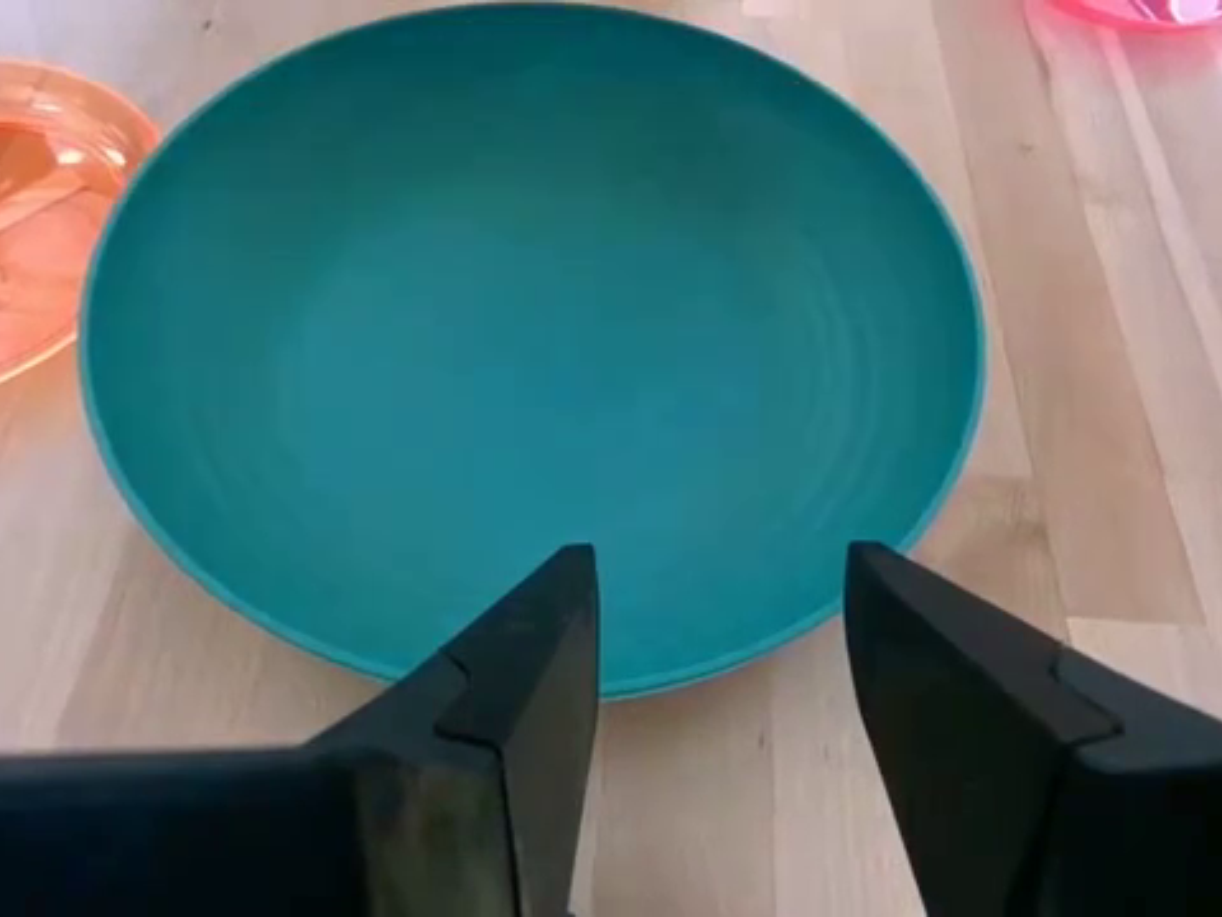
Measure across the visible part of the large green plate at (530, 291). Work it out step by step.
Physical size ~ 22.9 cm
Edge pixels: (87, 306), (982, 386)
Size in the image = sqrt((982 - 87)**2 + (386 - 306)**2) = 899 px
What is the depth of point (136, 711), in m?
0.214
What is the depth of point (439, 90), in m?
0.281
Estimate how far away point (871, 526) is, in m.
0.215
